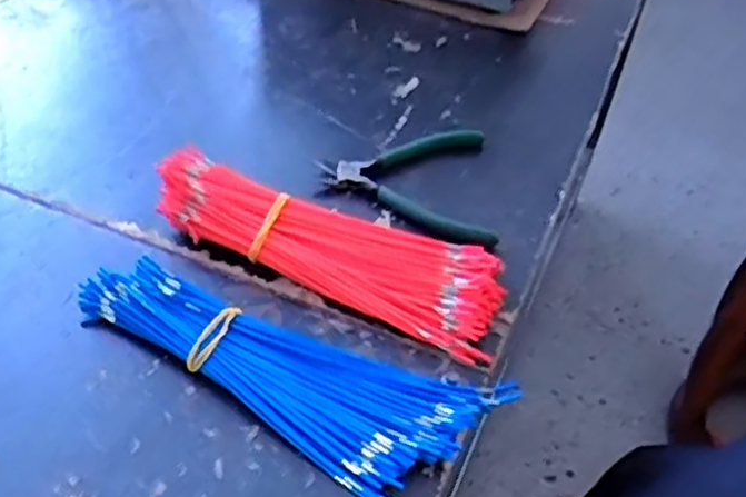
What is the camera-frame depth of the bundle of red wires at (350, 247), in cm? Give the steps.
Edge pixels: (159, 163), (495, 315)
Actual size across the line of sight ≈ 25.3 cm
Apparent size = sqrt((495 - 159)^2 + (315 - 163)^2) = 369 px
Focal length ≈ 790 px
Distance from the camera = focal length * actual size / apparent size = 790 * 25.3 / 369 = 54.2 cm
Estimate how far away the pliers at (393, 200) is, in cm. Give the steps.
Edge pixels: (318, 162), (498, 242)
Actual size across the line of sight ≈ 15.9 cm
Apparent size = sqrt((498 - 318)^2 + (242 - 162)^2) = 197 px
Distance from the camera = focal length * actual size / apparent size = 790 * 15.9 / 197 = 63.8 cm
